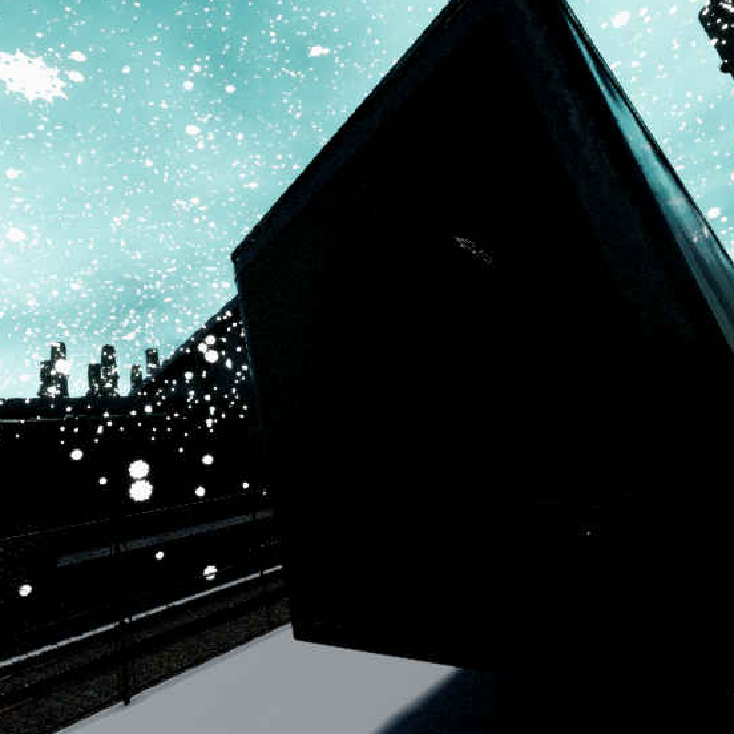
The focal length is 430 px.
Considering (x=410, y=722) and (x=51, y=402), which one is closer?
(x=410, y=722)

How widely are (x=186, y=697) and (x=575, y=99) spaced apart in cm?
684

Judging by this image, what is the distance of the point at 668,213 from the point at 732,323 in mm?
586

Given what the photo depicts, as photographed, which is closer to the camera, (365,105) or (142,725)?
(365,105)

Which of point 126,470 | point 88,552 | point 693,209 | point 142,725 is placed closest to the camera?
point 693,209

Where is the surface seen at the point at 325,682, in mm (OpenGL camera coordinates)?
(-547, -3897, -5257)

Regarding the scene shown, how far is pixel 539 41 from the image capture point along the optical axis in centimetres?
173

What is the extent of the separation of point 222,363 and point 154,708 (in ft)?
91.9

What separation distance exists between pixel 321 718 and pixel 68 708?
3.22 m

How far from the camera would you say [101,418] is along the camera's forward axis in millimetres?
25205

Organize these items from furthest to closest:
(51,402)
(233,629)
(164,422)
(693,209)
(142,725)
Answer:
(164,422) > (51,402) > (233,629) > (142,725) > (693,209)

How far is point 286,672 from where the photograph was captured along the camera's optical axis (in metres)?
5.67

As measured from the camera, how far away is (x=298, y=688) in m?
5.27

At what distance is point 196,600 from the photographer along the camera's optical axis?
8915 mm

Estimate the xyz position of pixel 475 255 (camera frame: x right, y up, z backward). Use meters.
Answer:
(0.46, 0.49, -1.89)

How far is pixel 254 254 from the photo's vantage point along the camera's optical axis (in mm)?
3193

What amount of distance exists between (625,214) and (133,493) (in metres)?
2.84

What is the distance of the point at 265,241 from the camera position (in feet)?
10.1

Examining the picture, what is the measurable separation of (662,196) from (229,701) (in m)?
6.49

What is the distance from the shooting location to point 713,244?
4111 millimetres

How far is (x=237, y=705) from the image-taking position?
5.06m

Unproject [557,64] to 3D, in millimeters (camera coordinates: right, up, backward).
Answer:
(728, 1173, -1687)

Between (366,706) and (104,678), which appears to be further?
(104,678)
